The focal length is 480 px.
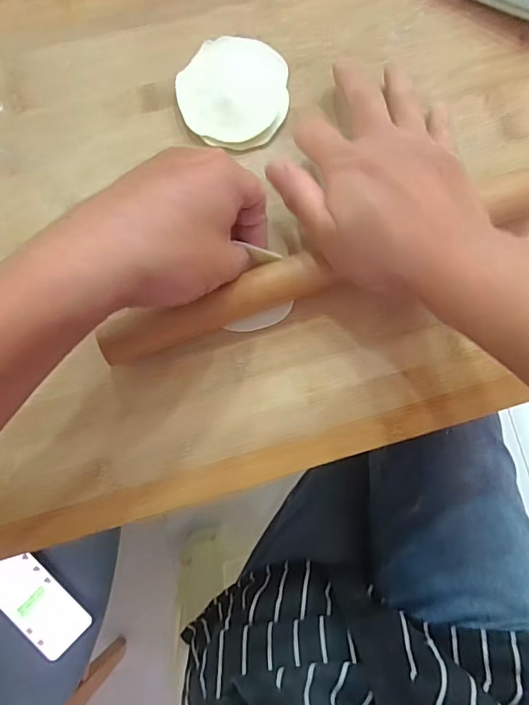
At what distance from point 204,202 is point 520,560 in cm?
39.6

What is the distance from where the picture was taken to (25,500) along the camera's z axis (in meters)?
0.293

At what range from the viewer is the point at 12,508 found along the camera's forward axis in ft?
0.959

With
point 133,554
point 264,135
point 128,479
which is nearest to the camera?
point 128,479

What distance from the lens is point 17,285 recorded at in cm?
19.0

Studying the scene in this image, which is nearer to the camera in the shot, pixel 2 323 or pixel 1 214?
pixel 2 323

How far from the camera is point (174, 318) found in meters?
0.290

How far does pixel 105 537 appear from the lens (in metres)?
0.600

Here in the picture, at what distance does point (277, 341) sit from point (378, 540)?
25.7 centimetres

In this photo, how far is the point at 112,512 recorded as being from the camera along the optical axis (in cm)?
29.7

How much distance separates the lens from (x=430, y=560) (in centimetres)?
41.8

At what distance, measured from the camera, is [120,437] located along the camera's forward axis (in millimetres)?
300

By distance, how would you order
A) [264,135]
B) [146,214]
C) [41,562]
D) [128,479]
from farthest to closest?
1. [41,562]
2. [264,135]
3. [128,479]
4. [146,214]

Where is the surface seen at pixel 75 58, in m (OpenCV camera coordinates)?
(-0.134, -0.208, 0.342)

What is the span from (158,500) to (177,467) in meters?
0.024

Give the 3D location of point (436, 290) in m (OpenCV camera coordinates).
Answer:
(0.088, -0.031, 0.246)

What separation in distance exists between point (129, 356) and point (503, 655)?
0.375 meters

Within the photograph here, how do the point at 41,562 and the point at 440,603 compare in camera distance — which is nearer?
the point at 440,603

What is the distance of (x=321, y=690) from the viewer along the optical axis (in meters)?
0.360

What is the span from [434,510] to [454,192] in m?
0.279

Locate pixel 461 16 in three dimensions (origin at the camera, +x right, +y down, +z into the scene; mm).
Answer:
(141, -242, 346)

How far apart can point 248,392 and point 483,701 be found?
0.292m

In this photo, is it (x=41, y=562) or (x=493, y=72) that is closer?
(x=493, y=72)
